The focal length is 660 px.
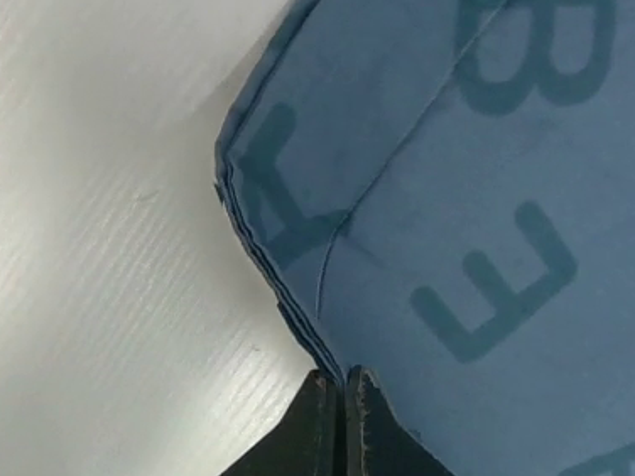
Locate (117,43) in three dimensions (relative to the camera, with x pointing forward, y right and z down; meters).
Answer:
(0.190, -0.056, -0.054)

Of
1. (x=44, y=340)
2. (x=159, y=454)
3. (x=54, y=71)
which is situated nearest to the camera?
(x=54, y=71)

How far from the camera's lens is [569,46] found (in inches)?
8.62

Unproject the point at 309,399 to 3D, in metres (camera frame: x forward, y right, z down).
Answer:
(0.119, -0.001, 0.030)

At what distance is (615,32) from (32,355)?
217 mm

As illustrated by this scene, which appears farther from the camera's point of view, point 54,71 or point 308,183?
point 308,183

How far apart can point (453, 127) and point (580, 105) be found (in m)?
0.05

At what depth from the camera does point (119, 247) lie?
0.21 m

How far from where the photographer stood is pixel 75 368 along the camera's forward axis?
0.704 ft

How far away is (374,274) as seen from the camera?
0.745 ft

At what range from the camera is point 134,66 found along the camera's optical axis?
0.19 m

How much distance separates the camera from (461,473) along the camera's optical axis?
0.26 meters

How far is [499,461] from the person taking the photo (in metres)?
0.27

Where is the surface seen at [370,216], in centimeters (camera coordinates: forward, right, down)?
(22.1, 1.8, -0.7)

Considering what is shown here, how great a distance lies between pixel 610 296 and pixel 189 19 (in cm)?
18.3

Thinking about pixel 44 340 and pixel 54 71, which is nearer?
pixel 54 71

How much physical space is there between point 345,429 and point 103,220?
126 millimetres

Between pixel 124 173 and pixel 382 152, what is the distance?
80 millimetres

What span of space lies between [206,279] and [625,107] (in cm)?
15.6

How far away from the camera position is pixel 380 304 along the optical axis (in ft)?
0.76

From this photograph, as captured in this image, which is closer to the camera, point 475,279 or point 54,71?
point 54,71

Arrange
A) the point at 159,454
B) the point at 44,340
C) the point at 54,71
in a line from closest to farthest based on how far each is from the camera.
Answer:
1. the point at 54,71
2. the point at 44,340
3. the point at 159,454

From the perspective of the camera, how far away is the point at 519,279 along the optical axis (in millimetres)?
242
